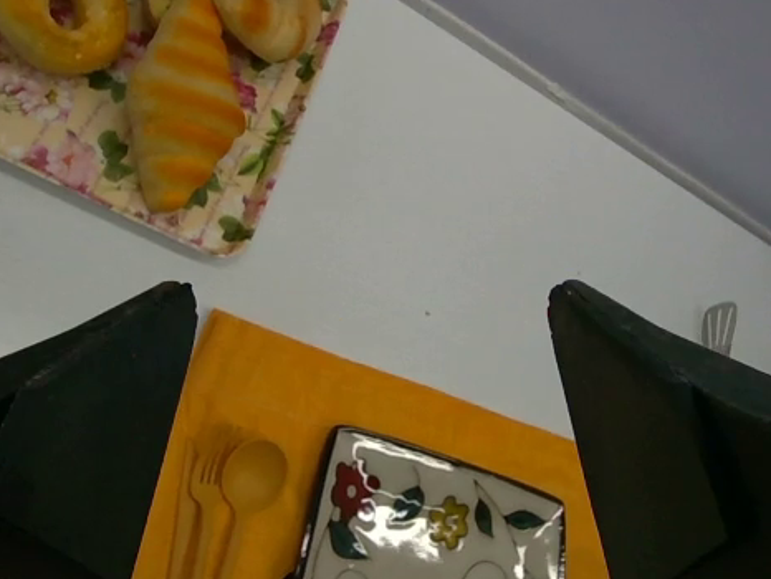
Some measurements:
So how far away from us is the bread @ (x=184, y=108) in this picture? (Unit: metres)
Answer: 0.409
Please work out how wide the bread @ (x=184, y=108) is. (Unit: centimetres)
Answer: 6.9
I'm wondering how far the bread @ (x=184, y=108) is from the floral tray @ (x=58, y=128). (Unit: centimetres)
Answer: 8.5
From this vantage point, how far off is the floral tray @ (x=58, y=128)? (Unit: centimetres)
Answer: 41.6
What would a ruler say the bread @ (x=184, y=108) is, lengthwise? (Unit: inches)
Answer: 4.5
